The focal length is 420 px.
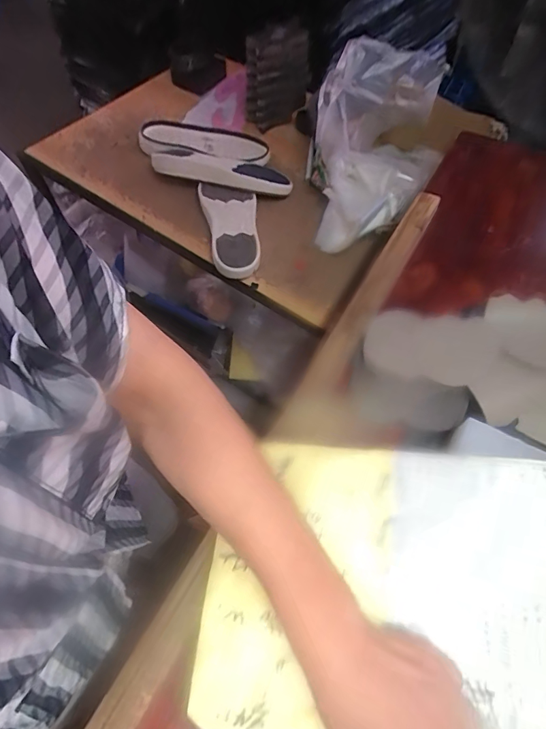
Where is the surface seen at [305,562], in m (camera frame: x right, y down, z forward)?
(0.021, 0.126, 0.268)

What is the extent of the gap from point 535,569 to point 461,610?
6.2cm

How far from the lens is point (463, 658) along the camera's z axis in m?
0.297

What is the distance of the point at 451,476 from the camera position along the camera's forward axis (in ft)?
1.088

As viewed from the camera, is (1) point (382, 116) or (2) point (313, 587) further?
(1) point (382, 116)

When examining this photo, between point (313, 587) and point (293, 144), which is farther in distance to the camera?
point (293, 144)

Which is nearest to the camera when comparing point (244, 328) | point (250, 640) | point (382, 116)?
point (250, 640)

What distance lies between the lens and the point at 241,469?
0.896 feet

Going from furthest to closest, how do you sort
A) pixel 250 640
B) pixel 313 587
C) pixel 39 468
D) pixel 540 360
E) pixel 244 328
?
pixel 244 328 → pixel 540 360 → pixel 250 640 → pixel 313 587 → pixel 39 468

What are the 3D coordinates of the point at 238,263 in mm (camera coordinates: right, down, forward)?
(-60, -175, 730)

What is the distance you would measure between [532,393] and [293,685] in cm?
34.7

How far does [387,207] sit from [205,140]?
0.463 m

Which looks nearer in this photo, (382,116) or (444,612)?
(444,612)

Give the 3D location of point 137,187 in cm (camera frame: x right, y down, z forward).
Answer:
(-29.0, -37.8, 89.8)

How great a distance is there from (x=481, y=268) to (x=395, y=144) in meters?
0.463

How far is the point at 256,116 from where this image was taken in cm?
96.3

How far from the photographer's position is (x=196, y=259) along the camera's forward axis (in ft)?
2.590

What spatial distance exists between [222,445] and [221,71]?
3.919 feet

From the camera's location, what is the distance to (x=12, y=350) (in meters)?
0.192

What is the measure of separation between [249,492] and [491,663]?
0.212 m

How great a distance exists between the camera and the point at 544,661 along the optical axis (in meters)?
0.290

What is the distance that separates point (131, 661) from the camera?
0.332m

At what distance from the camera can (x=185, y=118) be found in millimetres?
1003
